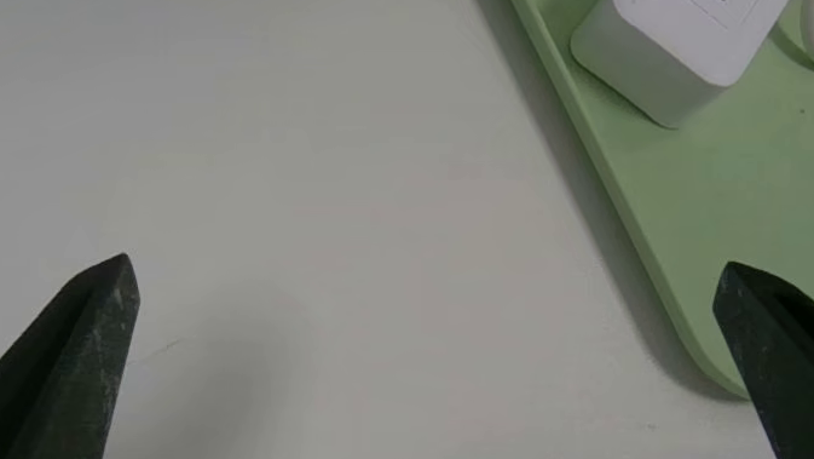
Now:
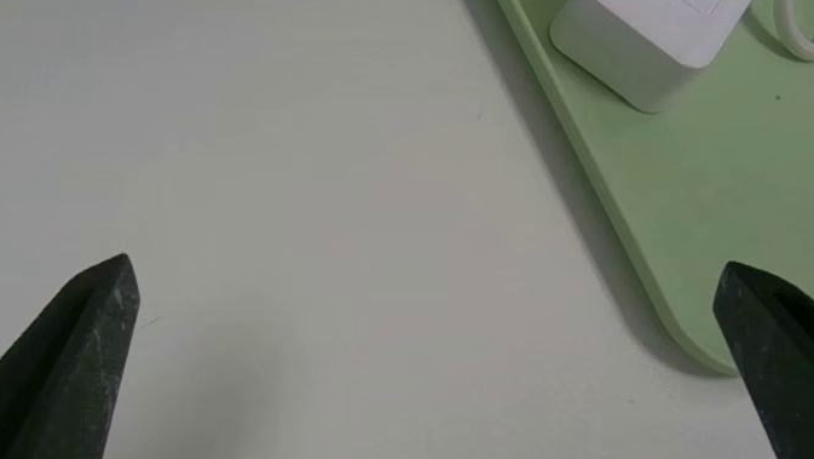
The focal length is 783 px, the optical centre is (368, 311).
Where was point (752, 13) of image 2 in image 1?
[779, 26]
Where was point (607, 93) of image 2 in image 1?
[629, 108]
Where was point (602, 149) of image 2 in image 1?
[623, 165]
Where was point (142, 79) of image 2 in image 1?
[153, 93]
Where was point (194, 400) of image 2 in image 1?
[207, 425]
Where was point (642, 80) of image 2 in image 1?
[666, 96]
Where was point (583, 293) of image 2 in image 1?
[602, 314]
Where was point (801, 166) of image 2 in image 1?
out of view
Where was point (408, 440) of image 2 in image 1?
out of view
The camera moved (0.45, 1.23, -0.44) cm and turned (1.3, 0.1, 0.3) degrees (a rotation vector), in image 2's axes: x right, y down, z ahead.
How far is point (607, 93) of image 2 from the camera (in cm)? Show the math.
In image 1: (629, 108)
Lens distortion: small
Without the rotation = (629, 108) rotated by (-1.3, -0.1, -0.3) degrees = (625, 126)
Parallax in y = 126 - 93 = 33 px
Pixels from centre = 126 - 311 = -185 px
Depth = (focal length · move down - pixels from centre · move ahead) / parallax = (783 · 1.23 - (-185) · (-0.44)) / 33 = (963.09 - 81.4) / 33 = 881.69 / 33 = 26.7 cm
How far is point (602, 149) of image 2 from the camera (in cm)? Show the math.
In image 1: (623, 165)
Lens distortion: small
Without the rotation = (623, 165) rotated by (-1.3, -0.1, -0.3) degrees = (620, 182)
Parallax in y = 182 - 149 = 33 px
Pixels from centre = 182 - 311 = -129 px
Depth = (focal length · move down - pixels from centre · move ahead) / parallax = (783 · 1.23 - (-129) · (-0.44)) / 33 = (963.09 - 56.76) / 33 = 906.33 / 33 = 27.5 cm
